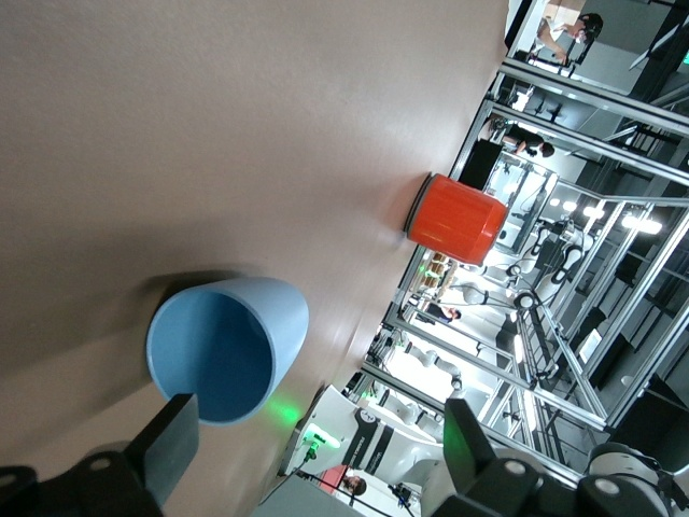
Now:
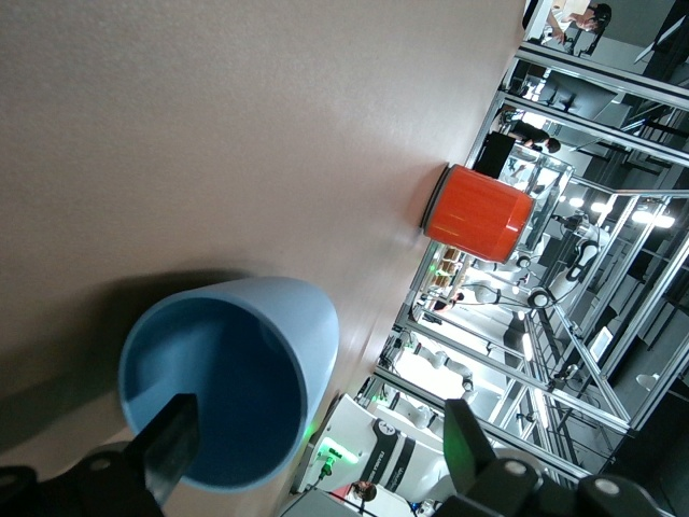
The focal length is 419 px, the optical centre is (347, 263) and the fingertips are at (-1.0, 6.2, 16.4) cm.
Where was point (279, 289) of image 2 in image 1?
[261, 287]
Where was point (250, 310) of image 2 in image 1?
[238, 301]
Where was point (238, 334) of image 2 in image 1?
[230, 320]
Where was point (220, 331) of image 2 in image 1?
[217, 317]
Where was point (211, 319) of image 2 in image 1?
[210, 307]
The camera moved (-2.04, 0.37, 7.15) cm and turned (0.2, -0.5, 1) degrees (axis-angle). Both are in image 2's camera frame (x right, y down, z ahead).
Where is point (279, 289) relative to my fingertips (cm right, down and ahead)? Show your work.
Match in image 1: (261, 287)
Lens distortion: small
Without the rotation = (261, 287) rotated by (-0.2, 0.5, -1) degrees = (265, 290)
Parallax in x = 265 - 279 = -14 px
Pixels from centre = 265 - 347 = -82 px
Depth = (focal length * move right - pixels from centre * move ahead) / parallax = (419 * (-2.04) - (-82) * 7.15) / (-14) = (-854.76 - (-586.3)) / (-14) = -268.46 / (-14) = 19.2 cm
Right of the camera = (x - centre x) * depth / focal length = (279 - 347) * 19.2 / 419 = -3.1 cm
Down from the camera = (y - centre y) * depth / focal length = (289 - 263) * 19.2 / 419 = 1.2 cm
Offset = (right, down, depth) - fingertips = (-3.1, 1.2, 19.2) - (-1.0, 6.2, 16.4) = (-2.1, -5.0, 2.8) cm
Is that point where the fingertips would close? no
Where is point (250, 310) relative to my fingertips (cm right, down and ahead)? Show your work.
Match in image 1: (238, 301)
Lens distortion: small
Without the rotation = (238, 301) rotated by (-0.2, 0.5, -1) degrees = (243, 304)
Parallax in x = 243 - 250 = -7 px, too small to triangulate
Depth by eye ≈ 14.5 cm
Right of the camera = (x - centre x) * depth / focal length = (250 - 347) * 14.5 / 419 = -3.4 cm
Down from the camera = (y - centre y) * depth / focal length = (310 - 263) * 14.5 / 419 = 1.6 cm
Offset = (right, down, depth) - fingertips = (-3.4, 1.6, 14.5) - (-1.0, 6.2, 16.4) = (-2.4, -4.6, -1.9) cm
Is that point where the fingertips would close? no
